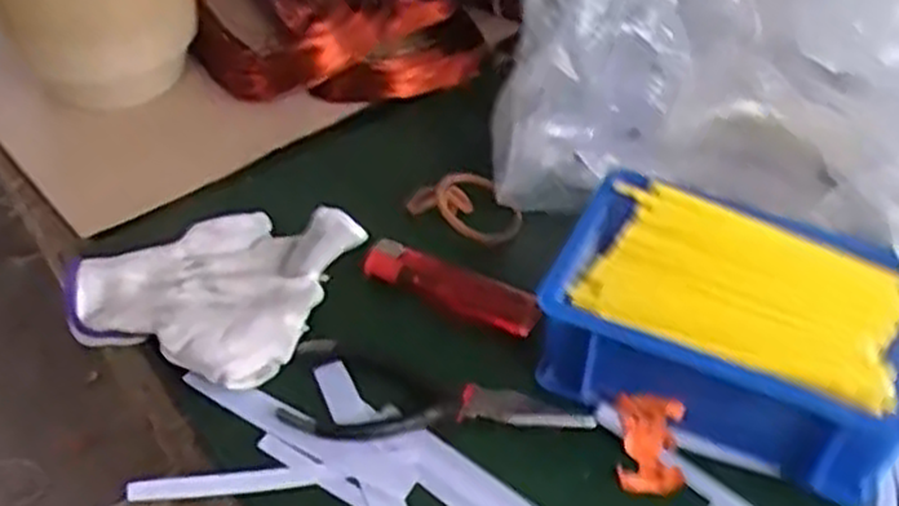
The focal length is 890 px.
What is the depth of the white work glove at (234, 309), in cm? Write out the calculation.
Opposite edges: (79, 261), (367, 240)
True span across the line of sight ~ 12.8 cm
Apparent span = sqrt((367 - 79)**2 + (261 - 240)**2) = 289 px
Distance = focal length * true span / apparent span = 890 * 12.8 / 289 = 39.4 cm
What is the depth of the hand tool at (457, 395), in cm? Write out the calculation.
Opposite edges: (296, 348), (590, 429)
True span across the line of sight ~ 13.1 cm
Apparent span = sqrt((590 - 296)**2 + (429 - 348)**2) = 305 px
Distance = focal length * true span / apparent span = 890 * 13.1 / 305 = 38.2 cm
